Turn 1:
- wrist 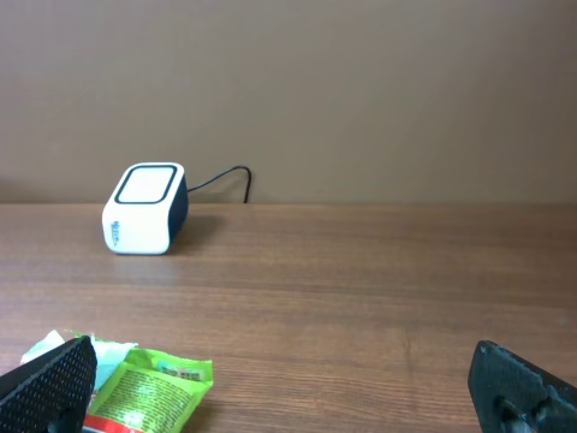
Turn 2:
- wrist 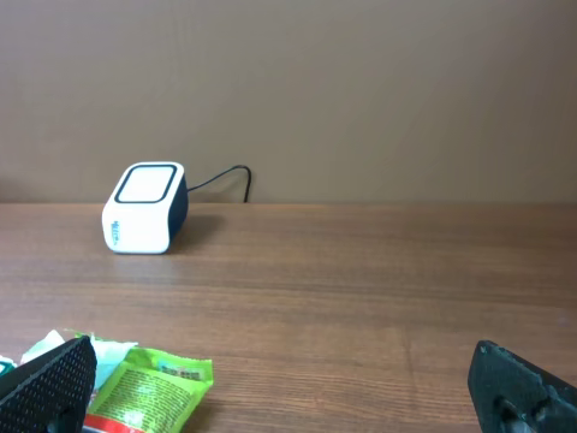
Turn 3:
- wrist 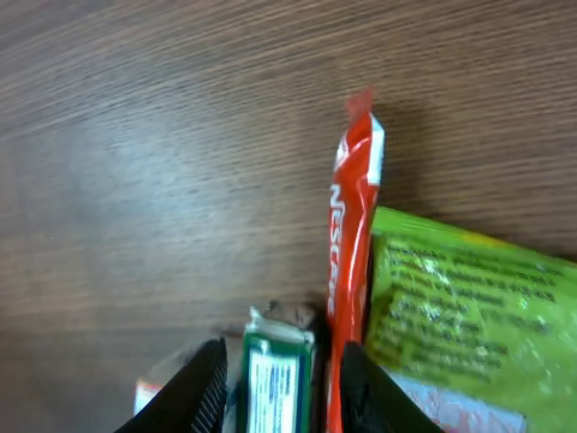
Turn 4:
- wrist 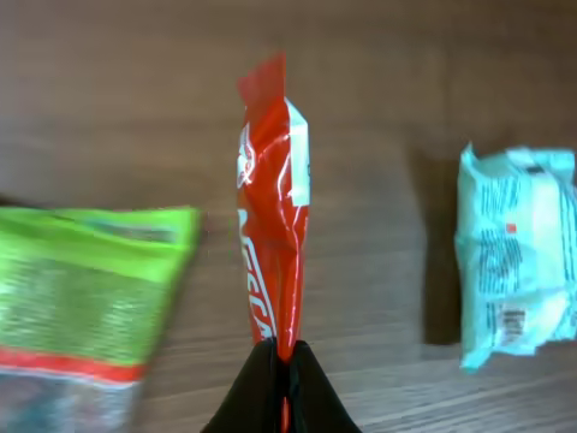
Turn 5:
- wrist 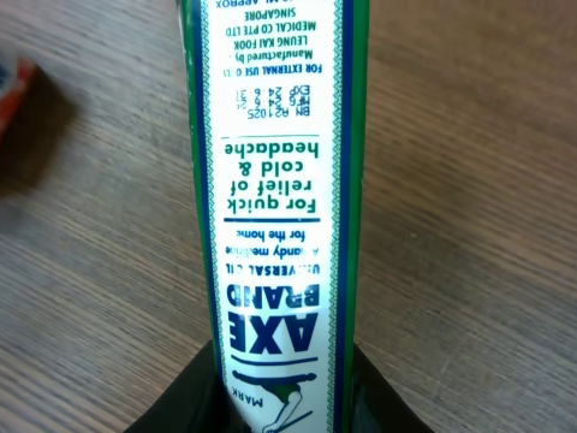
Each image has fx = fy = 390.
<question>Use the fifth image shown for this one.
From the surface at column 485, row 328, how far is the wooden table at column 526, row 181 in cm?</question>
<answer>Approximately 5.8 centimetres</answer>
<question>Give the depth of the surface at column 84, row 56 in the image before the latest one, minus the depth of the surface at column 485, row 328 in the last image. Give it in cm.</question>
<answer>4.3 centimetres</answer>
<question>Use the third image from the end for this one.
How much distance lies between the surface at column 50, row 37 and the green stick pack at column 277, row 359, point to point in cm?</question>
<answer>Approximately 19.0 centimetres</answer>
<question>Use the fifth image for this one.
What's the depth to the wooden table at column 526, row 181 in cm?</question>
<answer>Approximately 14.8 centimetres</answer>
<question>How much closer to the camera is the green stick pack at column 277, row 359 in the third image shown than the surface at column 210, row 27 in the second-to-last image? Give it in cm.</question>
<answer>8.2 centimetres</answer>
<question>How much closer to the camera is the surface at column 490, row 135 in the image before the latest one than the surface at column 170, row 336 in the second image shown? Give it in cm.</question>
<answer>11.3 centimetres</answer>
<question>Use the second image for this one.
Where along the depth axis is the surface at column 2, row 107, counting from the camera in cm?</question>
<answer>Approximately 61.6 centimetres</answer>
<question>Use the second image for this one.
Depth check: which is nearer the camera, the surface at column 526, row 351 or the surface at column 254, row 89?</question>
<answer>The surface at column 526, row 351</answer>
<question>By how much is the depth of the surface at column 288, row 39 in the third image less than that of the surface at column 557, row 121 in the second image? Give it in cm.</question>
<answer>38.8 centimetres</answer>
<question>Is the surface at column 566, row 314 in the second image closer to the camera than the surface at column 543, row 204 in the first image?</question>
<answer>Yes</answer>
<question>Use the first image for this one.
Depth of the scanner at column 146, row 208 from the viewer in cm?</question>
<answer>Approximately 49.0 centimetres</answer>
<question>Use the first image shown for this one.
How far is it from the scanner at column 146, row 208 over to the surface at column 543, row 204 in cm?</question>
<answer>Approximately 57.4 centimetres</answer>
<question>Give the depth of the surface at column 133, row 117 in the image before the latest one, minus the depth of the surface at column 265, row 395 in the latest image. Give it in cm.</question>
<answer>12.4 centimetres</answer>
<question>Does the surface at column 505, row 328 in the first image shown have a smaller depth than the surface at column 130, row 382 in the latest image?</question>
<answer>No</answer>
